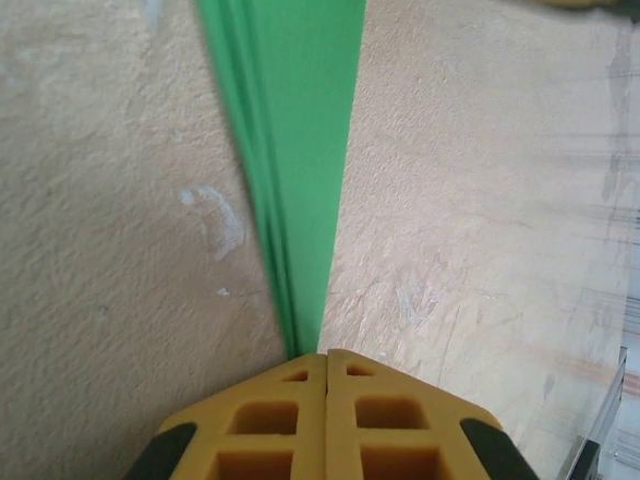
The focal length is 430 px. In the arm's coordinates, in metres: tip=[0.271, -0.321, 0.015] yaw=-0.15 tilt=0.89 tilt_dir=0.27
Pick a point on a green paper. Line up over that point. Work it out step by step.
Green paper: at (282, 16)
Spot straight below the gripper: (311, 365)
Gap right in the image ≈ -0.011 m
Gap up in the image ≈ 0.072 m
Image right, in the arm's axes = (cos(yaw), sin(yaw)) = (cos(-0.15), sin(-0.15)) = (0.989, -0.149)
Image up, in the arm's axes = (-sin(yaw), cos(yaw)) = (0.149, 0.989)
Move = gap right × image right + gap up × image up = -0.011 × (0.989, -0.149) + 0.072 × (0.149, 0.989) = (0.000, 0.073) m
Goal = tip + move = (0.271, -0.321) + (0.000, 0.073) = (0.271, -0.248) m
Length of the move = √(0.000² + 0.073²) = 0.073 m
Lined up to begin with (within 0.02 m)? 0.073 ≥ 0.02, so no
